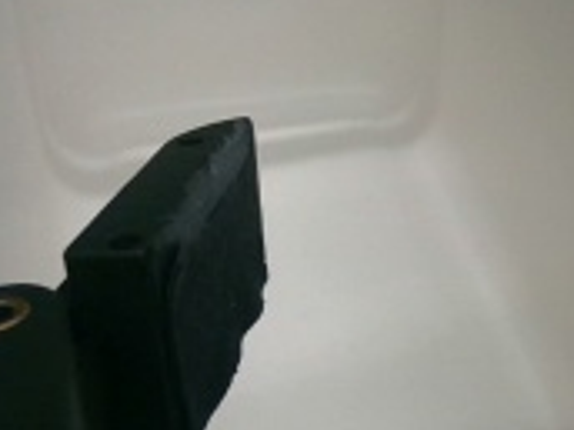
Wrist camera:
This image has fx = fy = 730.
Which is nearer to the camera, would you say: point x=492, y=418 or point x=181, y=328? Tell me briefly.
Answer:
Comparing point x=492, y=418 and point x=181, y=328, the smaller distance from the camera belongs to point x=181, y=328.
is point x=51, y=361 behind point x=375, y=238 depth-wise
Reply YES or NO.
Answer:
NO
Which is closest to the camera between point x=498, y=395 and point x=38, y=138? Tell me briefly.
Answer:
Looking at point x=498, y=395 and point x=38, y=138, what sits nearer the lens is point x=498, y=395.
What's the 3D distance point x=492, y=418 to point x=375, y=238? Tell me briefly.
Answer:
The real-world distance between point x=492, y=418 and point x=375, y=238 is approximately 9.0 centimetres.
